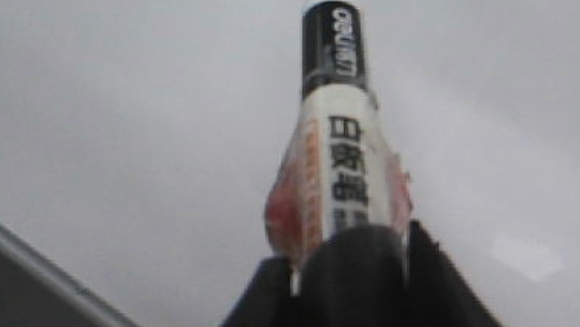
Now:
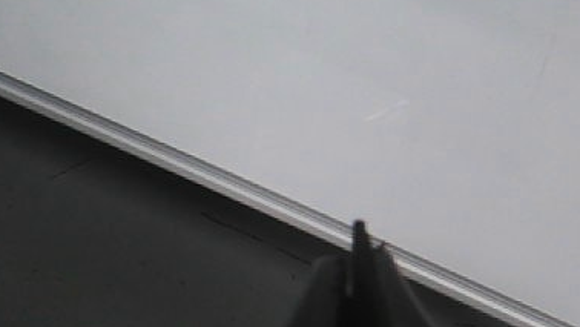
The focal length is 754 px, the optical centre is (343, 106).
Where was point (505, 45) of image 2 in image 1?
out of view
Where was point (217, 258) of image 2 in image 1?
out of view
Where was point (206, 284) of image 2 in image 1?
out of view
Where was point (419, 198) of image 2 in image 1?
out of view
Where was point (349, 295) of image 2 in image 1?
on the gripper
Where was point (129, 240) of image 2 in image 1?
out of view
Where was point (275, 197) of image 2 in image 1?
out of view
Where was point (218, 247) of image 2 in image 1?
out of view
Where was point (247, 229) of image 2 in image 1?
out of view
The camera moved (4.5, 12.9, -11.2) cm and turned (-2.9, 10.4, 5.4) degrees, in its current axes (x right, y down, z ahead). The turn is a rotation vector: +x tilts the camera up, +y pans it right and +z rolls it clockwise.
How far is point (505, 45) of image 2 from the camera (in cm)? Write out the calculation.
Same point in image 1: out of view, so can't triangulate
Estimated depth ≈ 39.1 cm
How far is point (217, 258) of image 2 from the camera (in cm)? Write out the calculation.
Same point in image 1: out of view, so can't triangulate
Estimated depth ≈ 116.0 cm
